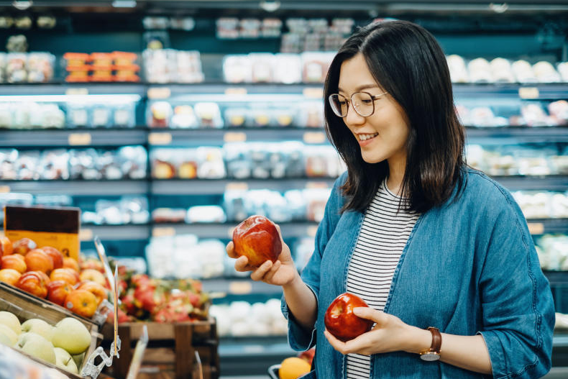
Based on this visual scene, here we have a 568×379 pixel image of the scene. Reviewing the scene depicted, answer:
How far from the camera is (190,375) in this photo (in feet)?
6.91

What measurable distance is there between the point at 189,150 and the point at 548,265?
2.87m

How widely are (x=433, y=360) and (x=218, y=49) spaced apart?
356 cm

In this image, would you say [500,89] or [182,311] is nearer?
[182,311]

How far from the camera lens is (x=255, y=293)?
14.1 ft

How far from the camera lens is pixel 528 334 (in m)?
1.11

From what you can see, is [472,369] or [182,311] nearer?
[472,369]

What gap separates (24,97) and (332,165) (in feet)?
7.65

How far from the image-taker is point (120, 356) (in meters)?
2.06

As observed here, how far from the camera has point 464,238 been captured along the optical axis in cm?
116

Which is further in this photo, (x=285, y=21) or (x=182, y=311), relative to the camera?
(x=285, y=21)

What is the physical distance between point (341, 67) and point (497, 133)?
9.93 ft

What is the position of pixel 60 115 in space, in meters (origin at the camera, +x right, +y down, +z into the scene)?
(-1.63, -0.54, 3.91)

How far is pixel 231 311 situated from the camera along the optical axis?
396cm

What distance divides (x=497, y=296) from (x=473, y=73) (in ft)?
11.1

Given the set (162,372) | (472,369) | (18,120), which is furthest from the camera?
(18,120)

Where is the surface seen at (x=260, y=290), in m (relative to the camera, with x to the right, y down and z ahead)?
(-0.17, 0.74, 3.94)

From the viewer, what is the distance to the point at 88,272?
83.3 inches

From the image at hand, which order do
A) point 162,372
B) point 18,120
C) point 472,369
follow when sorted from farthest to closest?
1. point 18,120
2. point 162,372
3. point 472,369

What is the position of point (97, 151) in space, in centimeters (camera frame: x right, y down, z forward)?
(-142, -29, 406)

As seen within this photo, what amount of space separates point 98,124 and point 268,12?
1.51 meters

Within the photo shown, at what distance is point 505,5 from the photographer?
12.8ft

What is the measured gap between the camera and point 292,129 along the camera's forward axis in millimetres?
3944
